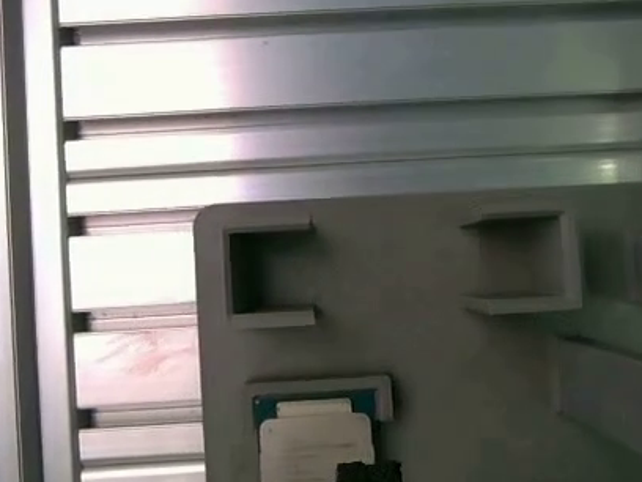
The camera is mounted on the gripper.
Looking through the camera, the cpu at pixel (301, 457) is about 235 millimeters away.
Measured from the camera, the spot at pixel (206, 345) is 252 millimeters away.
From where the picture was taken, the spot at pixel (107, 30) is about 263 millimeters away.
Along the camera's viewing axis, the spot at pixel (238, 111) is 261 millimeters out.
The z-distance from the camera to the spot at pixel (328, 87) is 262 millimeters.
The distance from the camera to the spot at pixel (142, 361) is 258 millimeters.
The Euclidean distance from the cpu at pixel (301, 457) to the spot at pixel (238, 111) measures 141 millimeters.
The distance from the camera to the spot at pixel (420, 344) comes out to 253 millimeters.
